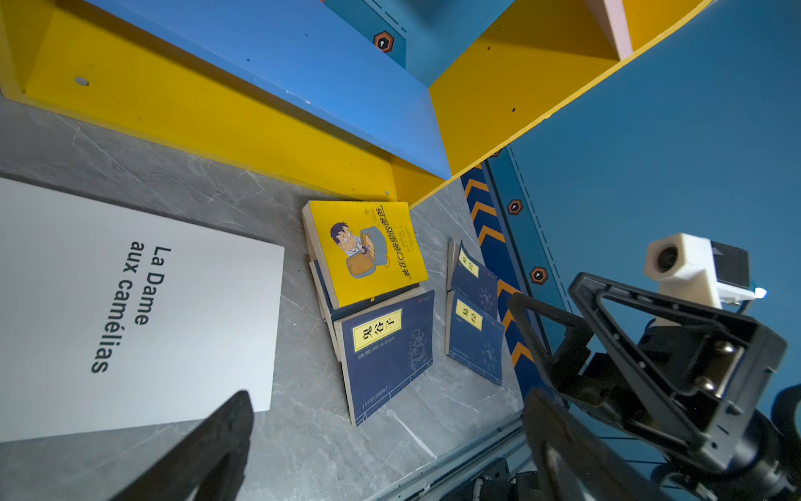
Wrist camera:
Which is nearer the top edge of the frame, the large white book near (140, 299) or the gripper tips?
the large white book near (140, 299)
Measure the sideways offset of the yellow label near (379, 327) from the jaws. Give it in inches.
0.5 left
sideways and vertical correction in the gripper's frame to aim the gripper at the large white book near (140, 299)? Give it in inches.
8.6 left, 2.5 down
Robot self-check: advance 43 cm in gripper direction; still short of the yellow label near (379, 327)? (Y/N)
N
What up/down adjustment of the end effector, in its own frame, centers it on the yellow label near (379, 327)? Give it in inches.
7.5 down
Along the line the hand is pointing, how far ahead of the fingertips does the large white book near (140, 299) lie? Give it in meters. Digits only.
0.143
